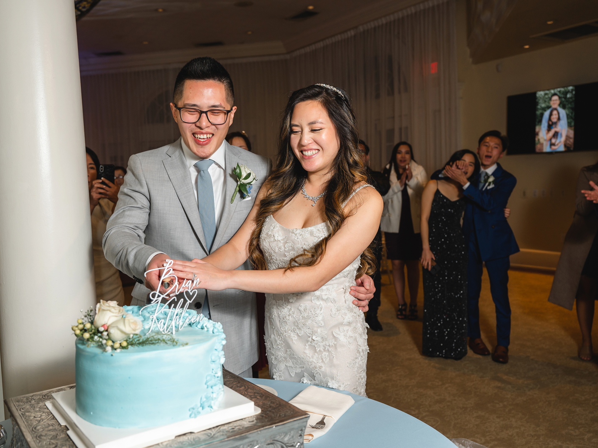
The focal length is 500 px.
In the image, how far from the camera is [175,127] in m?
10.3

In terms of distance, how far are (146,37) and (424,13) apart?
16.0 ft

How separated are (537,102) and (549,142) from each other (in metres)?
0.61

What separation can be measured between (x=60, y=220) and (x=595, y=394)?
350 cm

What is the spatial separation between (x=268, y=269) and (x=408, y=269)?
12.4 feet

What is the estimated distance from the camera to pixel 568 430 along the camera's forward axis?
2.95 m

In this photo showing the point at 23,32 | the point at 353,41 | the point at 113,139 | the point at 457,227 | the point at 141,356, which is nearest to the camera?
the point at 141,356

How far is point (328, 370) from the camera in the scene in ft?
6.18

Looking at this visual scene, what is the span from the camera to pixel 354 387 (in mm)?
1908

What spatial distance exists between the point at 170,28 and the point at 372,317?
629 centimetres

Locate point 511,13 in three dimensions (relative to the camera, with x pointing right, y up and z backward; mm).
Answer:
(2308, 2294, -5532)

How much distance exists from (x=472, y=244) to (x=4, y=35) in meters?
3.64

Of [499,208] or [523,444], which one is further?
[499,208]

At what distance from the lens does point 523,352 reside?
4241 millimetres

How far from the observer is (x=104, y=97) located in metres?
10.7

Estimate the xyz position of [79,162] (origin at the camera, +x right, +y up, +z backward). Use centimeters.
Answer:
(-70, 20, -157)

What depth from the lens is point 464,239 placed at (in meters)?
4.12

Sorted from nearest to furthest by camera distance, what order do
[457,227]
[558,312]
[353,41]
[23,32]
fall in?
[23,32], [457,227], [558,312], [353,41]

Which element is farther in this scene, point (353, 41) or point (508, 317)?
point (353, 41)

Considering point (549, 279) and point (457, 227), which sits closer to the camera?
point (457, 227)

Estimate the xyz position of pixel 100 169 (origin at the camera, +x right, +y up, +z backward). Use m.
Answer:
(-1.20, 0.33, -3.01)

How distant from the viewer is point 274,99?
10.0m

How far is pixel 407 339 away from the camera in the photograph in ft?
15.1
